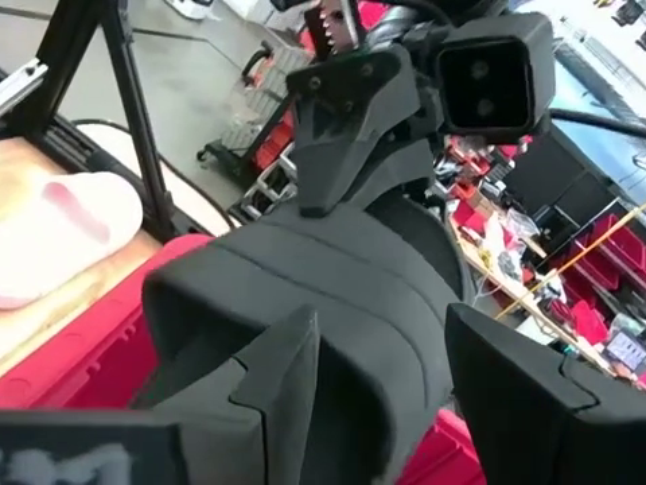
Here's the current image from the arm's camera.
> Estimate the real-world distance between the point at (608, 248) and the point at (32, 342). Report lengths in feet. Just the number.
15.5
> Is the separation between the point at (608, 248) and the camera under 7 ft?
no
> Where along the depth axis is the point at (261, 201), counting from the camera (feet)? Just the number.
8.0
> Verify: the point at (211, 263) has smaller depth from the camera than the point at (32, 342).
yes
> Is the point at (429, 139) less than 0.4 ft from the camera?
no
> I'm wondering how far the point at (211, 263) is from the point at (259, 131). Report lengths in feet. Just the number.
9.2
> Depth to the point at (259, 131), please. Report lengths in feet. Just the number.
9.2
